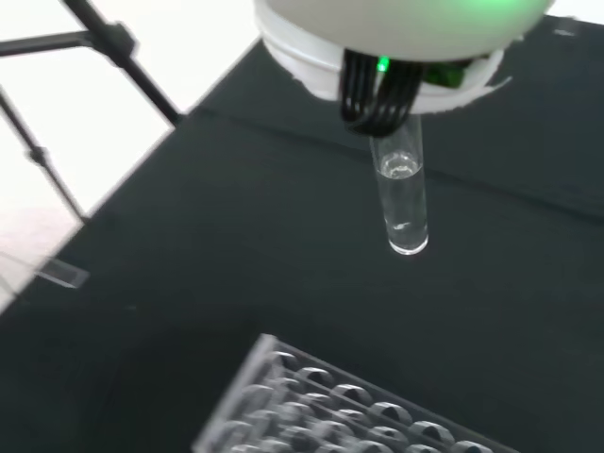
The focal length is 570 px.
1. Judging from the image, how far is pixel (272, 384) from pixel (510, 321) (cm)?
Roughly 19.4 centimetres
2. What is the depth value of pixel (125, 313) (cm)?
Roughly 47.1 centimetres
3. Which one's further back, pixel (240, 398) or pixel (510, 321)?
Pixel (510, 321)
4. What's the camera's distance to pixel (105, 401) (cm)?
Roughly 42.1 centimetres
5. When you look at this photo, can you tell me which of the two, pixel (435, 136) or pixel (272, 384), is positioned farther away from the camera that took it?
Pixel (435, 136)
